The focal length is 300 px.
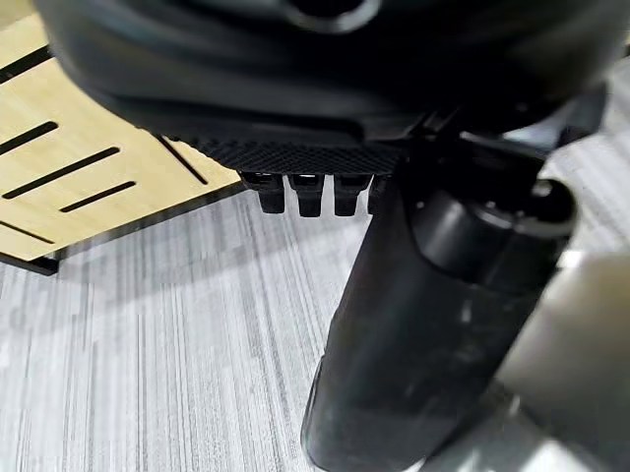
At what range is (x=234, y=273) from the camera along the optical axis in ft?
2.469

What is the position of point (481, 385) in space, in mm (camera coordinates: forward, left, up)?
(68, -35, -31)

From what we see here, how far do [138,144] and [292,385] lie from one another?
584 mm

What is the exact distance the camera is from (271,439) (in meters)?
0.591

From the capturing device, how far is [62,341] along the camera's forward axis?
32.50 inches

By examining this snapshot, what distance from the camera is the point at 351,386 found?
0.269 feet

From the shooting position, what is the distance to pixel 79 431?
2.342ft

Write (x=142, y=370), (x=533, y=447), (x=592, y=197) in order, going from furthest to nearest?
(x=142, y=370) → (x=592, y=197) → (x=533, y=447)

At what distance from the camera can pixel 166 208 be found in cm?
88.9

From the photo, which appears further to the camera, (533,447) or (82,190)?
(82,190)

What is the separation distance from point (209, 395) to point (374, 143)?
74.0cm

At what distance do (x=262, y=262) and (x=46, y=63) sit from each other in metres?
0.504

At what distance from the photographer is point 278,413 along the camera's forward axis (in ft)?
1.987

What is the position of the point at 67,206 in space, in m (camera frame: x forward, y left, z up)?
(0.698, 0.617, 0.104)

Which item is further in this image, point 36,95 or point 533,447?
point 36,95

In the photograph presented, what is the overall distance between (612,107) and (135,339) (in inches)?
49.00

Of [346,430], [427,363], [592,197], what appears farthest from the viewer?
[592,197]

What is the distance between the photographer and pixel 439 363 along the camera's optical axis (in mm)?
66

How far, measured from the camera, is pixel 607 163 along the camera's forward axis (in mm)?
602

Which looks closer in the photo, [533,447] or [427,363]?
[427,363]

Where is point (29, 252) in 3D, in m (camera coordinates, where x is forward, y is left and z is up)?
(0.812, 0.828, -0.006)
